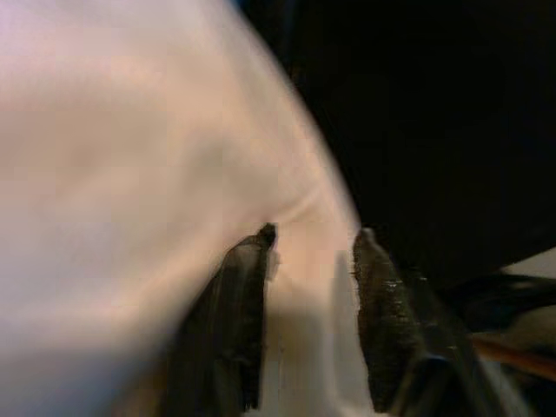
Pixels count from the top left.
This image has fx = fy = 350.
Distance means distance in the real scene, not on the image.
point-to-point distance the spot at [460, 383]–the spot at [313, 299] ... 6 cm
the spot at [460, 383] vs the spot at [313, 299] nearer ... the spot at [460, 383]
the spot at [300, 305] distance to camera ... 11 cm
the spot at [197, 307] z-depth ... 8 cm
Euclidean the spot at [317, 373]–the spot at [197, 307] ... 5 cm
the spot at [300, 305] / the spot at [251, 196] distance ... 4 cm
